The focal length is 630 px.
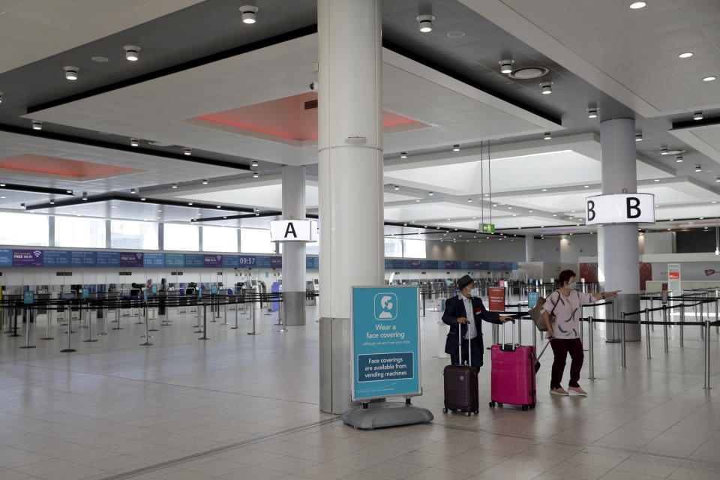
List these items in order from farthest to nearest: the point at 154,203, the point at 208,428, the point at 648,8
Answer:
1. the point at 154,203
2. the point at 648,8
3. the point at 208,428

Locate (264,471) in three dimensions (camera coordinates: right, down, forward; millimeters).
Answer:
(-788, 1906, 5215)

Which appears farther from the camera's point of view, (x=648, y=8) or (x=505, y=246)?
(x=505, y=246)

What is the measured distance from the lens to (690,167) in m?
21.6

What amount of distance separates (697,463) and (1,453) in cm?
616

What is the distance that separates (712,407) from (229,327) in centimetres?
1543

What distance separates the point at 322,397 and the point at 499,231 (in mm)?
42427

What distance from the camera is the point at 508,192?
25.2m

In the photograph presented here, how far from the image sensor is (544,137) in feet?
55.9

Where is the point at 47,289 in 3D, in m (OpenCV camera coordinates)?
(-14.24, 2.24, 28.86)

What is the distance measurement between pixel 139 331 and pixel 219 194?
8.15 metres

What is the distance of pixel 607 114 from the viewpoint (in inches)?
581

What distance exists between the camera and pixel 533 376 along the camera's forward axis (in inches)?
302

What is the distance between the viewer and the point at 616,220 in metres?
14.6

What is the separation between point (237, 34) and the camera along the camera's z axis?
31.7 ft

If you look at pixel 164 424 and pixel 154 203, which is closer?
pixel 164 424

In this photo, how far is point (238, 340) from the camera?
1614 centimetres

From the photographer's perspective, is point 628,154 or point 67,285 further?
point 67,285

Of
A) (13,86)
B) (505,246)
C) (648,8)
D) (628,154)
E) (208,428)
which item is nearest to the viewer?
(208,428)

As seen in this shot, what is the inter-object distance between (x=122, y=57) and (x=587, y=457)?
9.22 meters

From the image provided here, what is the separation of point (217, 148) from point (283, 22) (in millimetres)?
7940

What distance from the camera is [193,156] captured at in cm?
1853

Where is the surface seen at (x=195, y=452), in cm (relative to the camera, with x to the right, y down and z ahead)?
(-151, 196, 582)
